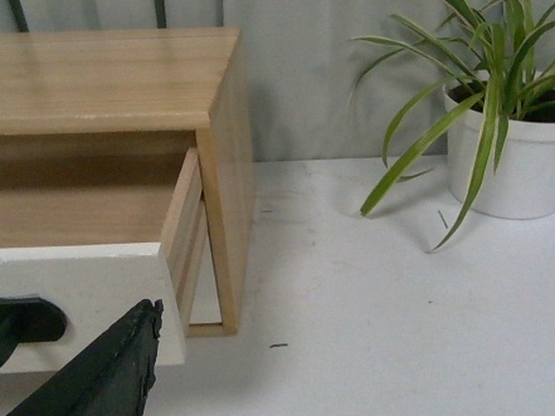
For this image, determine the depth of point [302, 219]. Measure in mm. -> ~597 mm.
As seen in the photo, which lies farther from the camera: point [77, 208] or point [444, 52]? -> Point [444, 52].
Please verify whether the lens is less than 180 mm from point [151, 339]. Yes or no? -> Yes.
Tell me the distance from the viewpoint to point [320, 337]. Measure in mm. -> ~441 mm.
